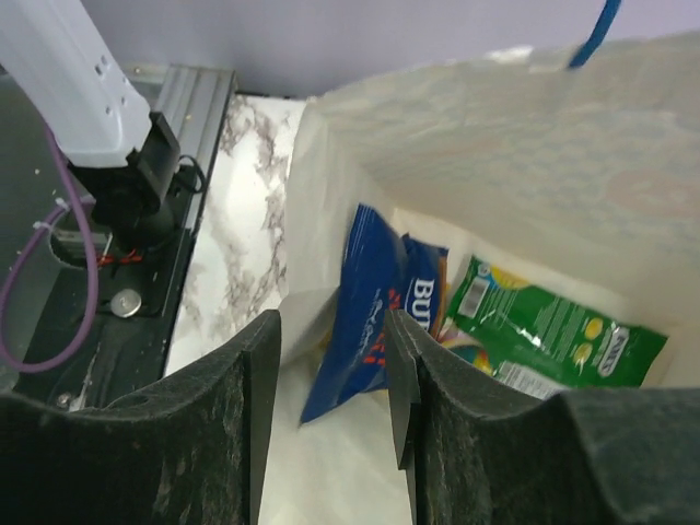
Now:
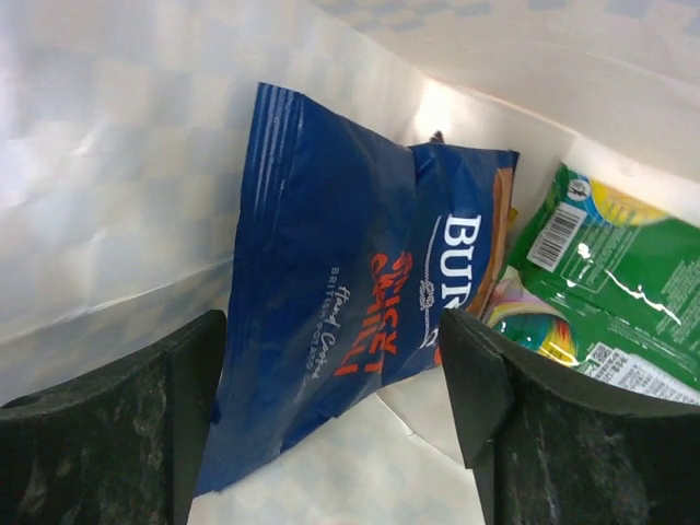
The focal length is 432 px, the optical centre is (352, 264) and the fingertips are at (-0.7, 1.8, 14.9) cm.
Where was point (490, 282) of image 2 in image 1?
[437, 326]
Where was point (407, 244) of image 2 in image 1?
[401, 289]
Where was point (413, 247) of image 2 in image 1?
[402, 292]
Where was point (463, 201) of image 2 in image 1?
[424, 271]
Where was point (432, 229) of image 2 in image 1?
[409, 285]
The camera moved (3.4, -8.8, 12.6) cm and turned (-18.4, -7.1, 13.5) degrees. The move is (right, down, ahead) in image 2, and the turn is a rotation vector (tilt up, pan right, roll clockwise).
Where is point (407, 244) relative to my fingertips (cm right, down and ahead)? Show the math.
In image 1: (401, 289)
Lens distortion: small
Corrected for the turn = (401, 289) rotated by (18.4, 7.1, -13.5) degrees = (447, 128)
Shift in y = 128 - 244 = -116 px
Pixels from centre = 128 - 264 = -136 px
Depth = (focal length × move down - pixels from centre × move ahead) / shift = (432 × (-8.8) - (-136) × 12.6) / (-116) = (-3801.6 - (-1713.6)) / (-116) = -2088 / (-116) = 18.0 cm
Right of the camera = (x - centre x) × depth / focal length = (407 - 352) × 18.0 / 432 = 2.3 cm
Down from the camera = (y - centre y) × depth / focal length = (244 - 264) × 18.0 / 432 = -0.8 cm
From the fingertips = (right, down, depth) - fingertips = (2.3, -0.8, 18.0) - (-0.7, 1.8, 14.9) = (3.0, -2.6, 3.1) cm
Between the fingers? no
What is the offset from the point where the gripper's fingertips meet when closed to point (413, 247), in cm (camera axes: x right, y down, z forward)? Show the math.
In image 1: (402, 292)
Lens distortion: small
Corrected for the turn = (402, 292) rotated by (18.4, 7.1, -13.5) degrees = (449, 131)
Shift in y = 131 - 247 = -116 px
Pixels from centre = 131 - 264 = -133 px
Depth = (focal length × move down - pixels from centre × move ahead) / shift = (432 × (-8.8) - (-133) × 12.6) / (-116) = (-3801.6 - (-1675.8)) / (-116) = -2125.8 / (-116) = 18.3 cm
Right of the camera = (x - centre x) × depth / focal length = (413 - 352) × 18.3 / 432 = 2.6 cm
Down from the camera = (y - centre y) × depth / focal length = (247 - 264) × 18.3 / 432 = -0.7 cm
From the fingertips = (right, down, depth) - fingertips = (2.6, -0.7, 18.3) - (-0.7, 1.8, 14.9) = (3.3, -2.5, 3.4) cm
Between the fingers? no
